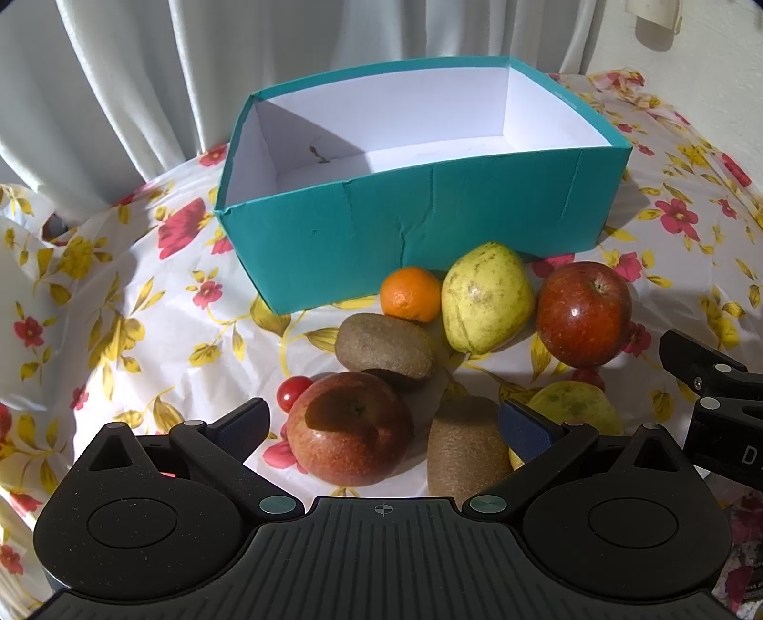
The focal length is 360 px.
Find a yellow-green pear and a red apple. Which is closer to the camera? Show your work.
Yellow-green pear: pixel (489, 300), depth ≈ 20.2 cm
Red apple: pixel (348, 427), depth ≈ 16.7 cm
Compare the depths: 16.7 < 20.2
Closer: red apple
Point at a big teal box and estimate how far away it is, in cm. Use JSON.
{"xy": [406, 192], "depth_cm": 19.5}
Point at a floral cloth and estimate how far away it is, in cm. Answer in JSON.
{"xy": [139, 319], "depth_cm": 28.6}
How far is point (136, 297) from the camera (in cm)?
30.3
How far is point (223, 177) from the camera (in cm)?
20.4
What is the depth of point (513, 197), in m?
0.213
